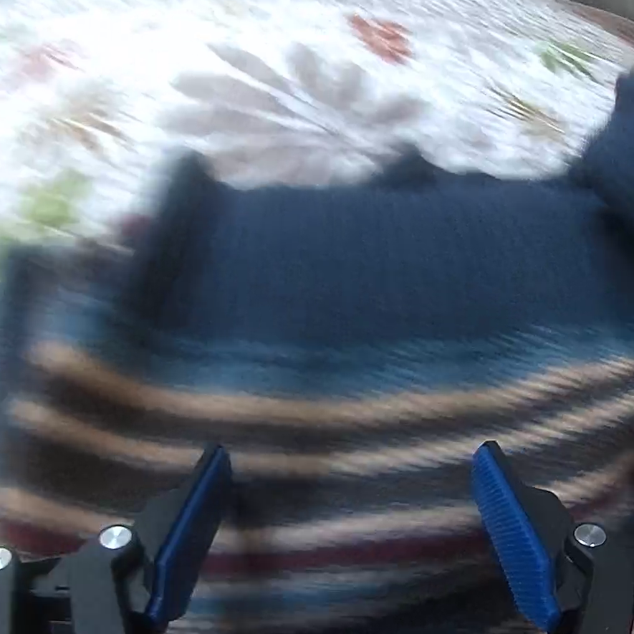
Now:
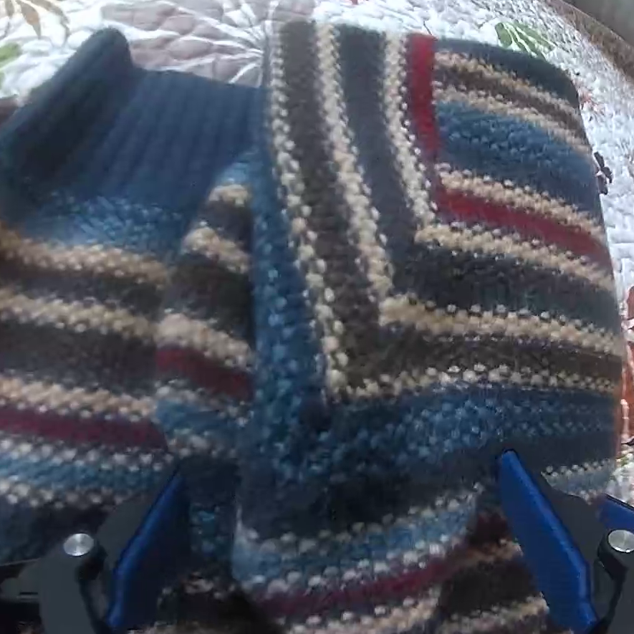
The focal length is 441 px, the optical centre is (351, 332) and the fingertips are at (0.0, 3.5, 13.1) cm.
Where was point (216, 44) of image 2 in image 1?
[279, 138]
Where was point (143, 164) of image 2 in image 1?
[257, 293]
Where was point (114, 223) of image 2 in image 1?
[242, 361]
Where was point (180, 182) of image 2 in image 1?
[294, 306]
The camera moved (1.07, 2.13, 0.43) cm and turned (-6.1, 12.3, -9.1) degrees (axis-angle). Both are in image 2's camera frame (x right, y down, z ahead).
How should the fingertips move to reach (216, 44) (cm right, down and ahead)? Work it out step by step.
Same point in image 1: (279, 138)
Lens distortion: too large to triangulate
Estimated depth ≈ 19.1 cm
Right of the camera ≈ -7.2 cm
Down from the camera ≈ -15.4 cm
Offset = (right, down, depth) − fingertips = (-7.2, -15.4, 19.1) − (0.0, 3.5, 13.1) = (-7.2, -18.9, 6.0) cm
Between the fingers? no
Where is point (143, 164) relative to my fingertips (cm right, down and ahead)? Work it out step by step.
Same point in image 1: (257, 293)
Lens distortion: too large to triangulate
Estimated depth ≈ 13.1 cm
Right of the camera ≈ -7.1 cm
Down from the camera ≈ -5.8 cm
Offset = (right, down, depth) − fingertips = (-7.1, -5.8, 13.1) − (0.0, 3.5, 13.1) = (-7.1, -9.3, 0.0) cm
Between the fingers? no
